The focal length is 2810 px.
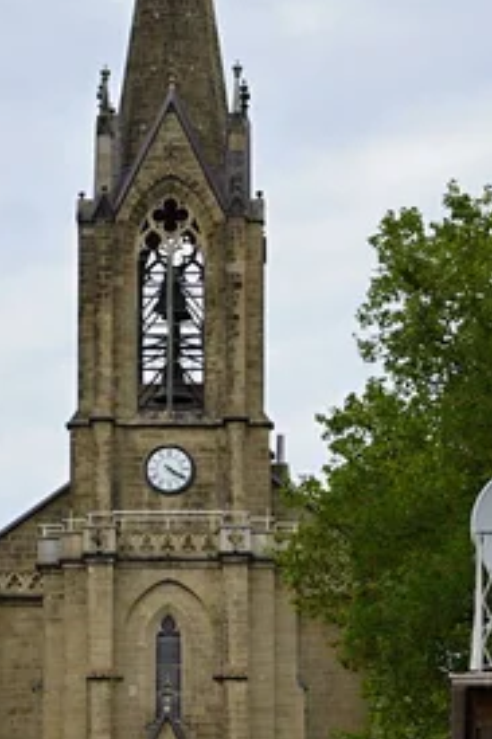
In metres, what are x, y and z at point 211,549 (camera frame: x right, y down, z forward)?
(-0.97, 5.02, 78.23)

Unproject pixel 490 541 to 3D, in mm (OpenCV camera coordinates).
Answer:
(1123, 790, 12923)

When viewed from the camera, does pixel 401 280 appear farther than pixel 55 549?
No

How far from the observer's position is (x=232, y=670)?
76.3 metres

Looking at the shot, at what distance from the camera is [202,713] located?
254 feet

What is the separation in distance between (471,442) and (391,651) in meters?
2.95

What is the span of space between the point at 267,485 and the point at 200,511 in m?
2.07

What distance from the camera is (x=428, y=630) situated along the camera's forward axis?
107ft

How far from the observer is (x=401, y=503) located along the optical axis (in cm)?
3382

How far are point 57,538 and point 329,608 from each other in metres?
42.3

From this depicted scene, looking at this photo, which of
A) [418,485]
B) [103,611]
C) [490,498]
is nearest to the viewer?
[490,498]

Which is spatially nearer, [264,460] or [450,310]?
[450,310]

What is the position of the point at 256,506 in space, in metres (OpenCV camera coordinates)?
(0.31, 3.88, 79.52)

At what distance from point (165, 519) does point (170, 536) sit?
0.69 m

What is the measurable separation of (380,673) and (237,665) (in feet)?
139

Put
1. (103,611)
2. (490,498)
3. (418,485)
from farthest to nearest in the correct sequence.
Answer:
(103,611), (418,485), (490,498)

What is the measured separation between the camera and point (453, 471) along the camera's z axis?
1298 inches

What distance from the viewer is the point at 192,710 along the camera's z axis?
77.3 metres

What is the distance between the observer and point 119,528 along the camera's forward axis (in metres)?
78.2

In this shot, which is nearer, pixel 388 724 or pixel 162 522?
pixel 388 724

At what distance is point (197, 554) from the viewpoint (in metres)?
78.1

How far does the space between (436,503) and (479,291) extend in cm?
256

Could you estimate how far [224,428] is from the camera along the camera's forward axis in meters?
79.7
